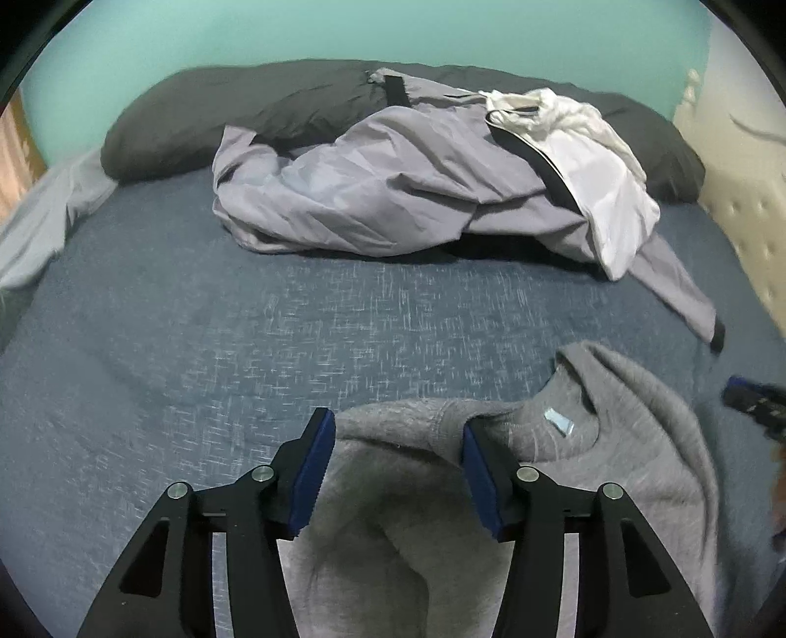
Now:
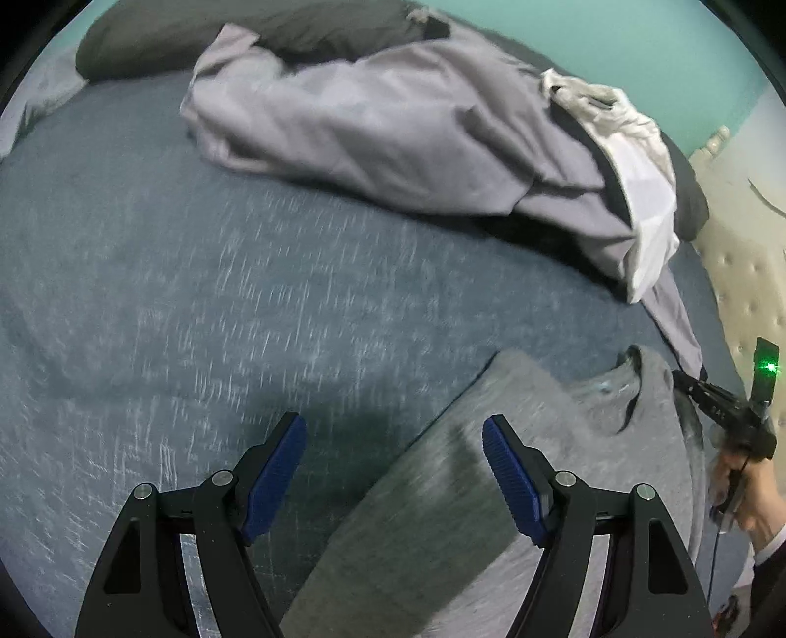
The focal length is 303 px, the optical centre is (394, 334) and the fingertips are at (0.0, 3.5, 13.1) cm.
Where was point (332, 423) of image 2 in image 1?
[339, 400]
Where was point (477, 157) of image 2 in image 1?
[418, 205]
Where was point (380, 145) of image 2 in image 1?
[346, 219]
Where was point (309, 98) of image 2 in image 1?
[299, 193]
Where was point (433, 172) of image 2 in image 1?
[388, 228]
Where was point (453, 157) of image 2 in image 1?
[397, 213]
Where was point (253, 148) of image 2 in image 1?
[272, 236]
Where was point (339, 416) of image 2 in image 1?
[344, 396]
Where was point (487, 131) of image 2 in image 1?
[418, 184]
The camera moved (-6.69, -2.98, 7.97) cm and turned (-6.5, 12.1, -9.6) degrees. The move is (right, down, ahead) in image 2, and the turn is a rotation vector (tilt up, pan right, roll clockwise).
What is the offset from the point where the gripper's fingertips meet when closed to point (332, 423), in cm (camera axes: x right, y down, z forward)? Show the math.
In image 1: (339, 400)
Lens distortion: small
With the camera's turn undone = (339, 400) rotated by (6.5, -12.1, 9.6) degrees = (263, 352)
Shift in y = 352 - 423 = -71 px
Pixels from centre = 352 - 334 = 18 px
Depth = (focal length * move down - pixels from centre * move ahead) / shift = (303 * (-2.98) - 18 * 7.97) / (-71) = (-902.94 - 143.46) / (-71) = -1046.4 / (-71) = 14.7 cm
Right of the camera ~ -3.2 cm
Down from the camera ~ 4.5 cm
From the fingertips = (right, down, depth) - fingertips = (-3.2, 4.5, 14.7) - (0.0, 3.5, 13.1) = (-3.2, 1.0, 1.6) cm
Is that point where the fingertips would close? maybe
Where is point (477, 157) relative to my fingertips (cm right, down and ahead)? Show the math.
In image 1: (418, 205)
Lens distortion: too large to triangulate
Depth by eye ~ 16.6 cm
Right of the camera ~ 5.4 cm
Down from the camera ~ -11.5 cm
From the fingertips = (right, down, depth) - fingertips = (5.4, -11.5, 16.6) - (0.0, 3.5, 13.1) = (5.4, -15.0, 3.5) cm
Is that point where the fingertips would close? no
